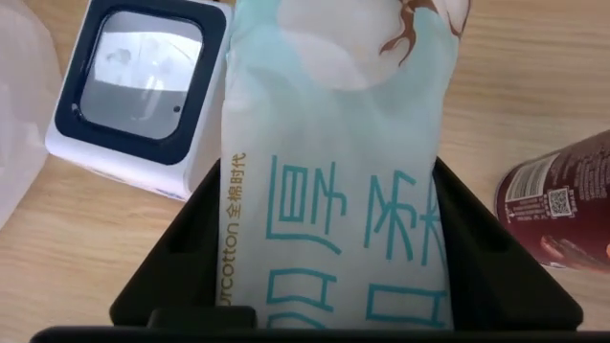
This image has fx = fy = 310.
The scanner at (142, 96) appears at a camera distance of 18 centimeters.
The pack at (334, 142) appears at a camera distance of 9 centimeters.
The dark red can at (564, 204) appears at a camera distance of 14 centimeters.
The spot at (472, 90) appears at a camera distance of 23 centimeters.
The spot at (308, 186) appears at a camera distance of 9 centimeters.
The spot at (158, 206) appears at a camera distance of 22 centimeters.
